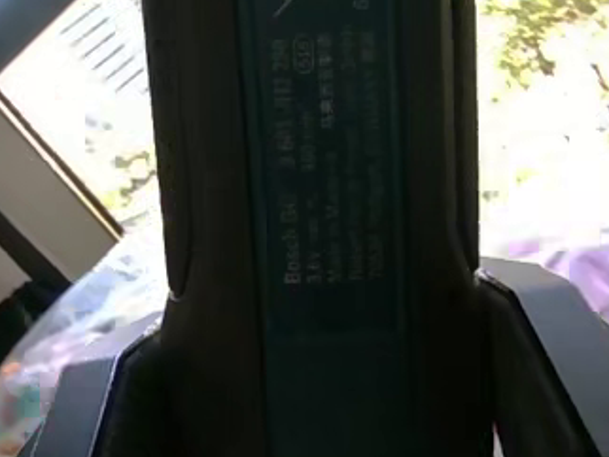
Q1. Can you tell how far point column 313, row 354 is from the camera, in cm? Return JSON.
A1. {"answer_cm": 7.4}

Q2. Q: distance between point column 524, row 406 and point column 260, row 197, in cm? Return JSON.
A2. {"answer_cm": 3.3}

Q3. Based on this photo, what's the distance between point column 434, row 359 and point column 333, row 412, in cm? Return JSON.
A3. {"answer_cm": 1.2}

